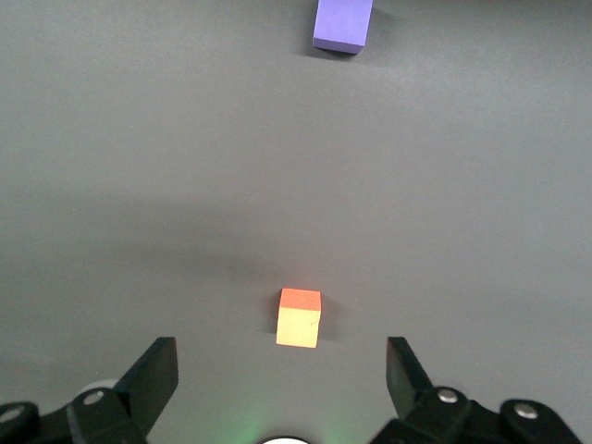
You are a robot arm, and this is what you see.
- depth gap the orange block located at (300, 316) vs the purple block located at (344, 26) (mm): 100
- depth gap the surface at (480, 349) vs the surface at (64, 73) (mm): 101
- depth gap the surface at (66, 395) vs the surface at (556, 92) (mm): 159
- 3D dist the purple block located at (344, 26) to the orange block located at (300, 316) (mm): 384
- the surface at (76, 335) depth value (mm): 606
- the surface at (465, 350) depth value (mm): 592
